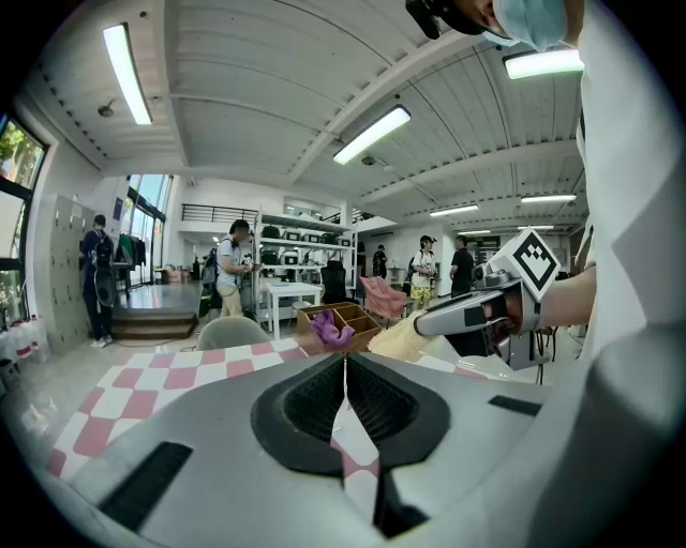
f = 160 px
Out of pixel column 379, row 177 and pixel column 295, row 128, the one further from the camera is pixel column 379, row 177.
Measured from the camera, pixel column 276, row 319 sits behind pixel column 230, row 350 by 4.1ft.
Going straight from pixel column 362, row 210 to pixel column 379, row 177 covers 4.1ft.
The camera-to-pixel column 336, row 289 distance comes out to 9.1ft.
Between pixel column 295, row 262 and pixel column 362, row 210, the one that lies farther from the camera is pixel column 362, row 210.
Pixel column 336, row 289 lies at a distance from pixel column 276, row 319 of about 4.3ft.
